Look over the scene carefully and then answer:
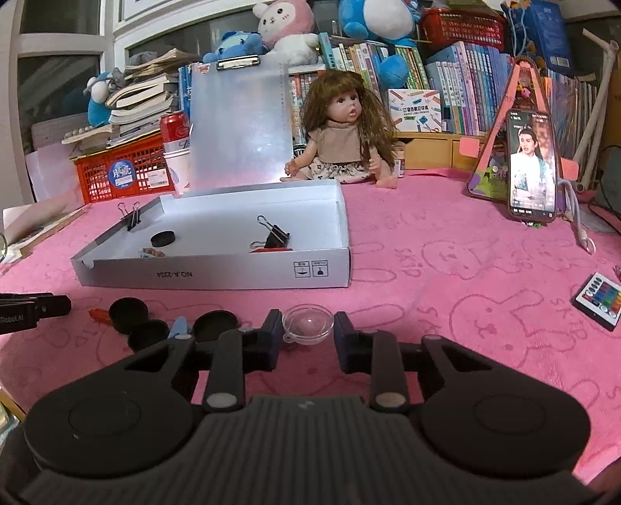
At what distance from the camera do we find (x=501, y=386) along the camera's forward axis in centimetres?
5.3

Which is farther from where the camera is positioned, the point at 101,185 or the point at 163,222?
the point at 101,185

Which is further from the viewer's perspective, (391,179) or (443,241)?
(391,179)

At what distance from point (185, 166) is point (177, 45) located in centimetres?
54.6

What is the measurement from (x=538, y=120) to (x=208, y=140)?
62.5cm

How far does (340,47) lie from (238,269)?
600 mm

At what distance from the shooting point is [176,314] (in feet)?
0.716

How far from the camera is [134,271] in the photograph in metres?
0.242

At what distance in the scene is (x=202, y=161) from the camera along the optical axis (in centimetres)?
57.2

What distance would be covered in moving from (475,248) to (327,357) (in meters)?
0.213

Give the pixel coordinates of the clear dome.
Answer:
(307, 323)

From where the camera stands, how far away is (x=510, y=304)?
0.191m

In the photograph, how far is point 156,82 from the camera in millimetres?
537

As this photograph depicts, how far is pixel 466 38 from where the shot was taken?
479mm

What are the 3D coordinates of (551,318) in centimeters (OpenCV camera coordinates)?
(19.6, 5.7, 16.6)

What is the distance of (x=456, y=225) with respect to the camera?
0.336 m

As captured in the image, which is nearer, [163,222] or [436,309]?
[436,309]

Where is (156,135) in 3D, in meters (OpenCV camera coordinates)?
(-0.357, -0.266, 0.583)
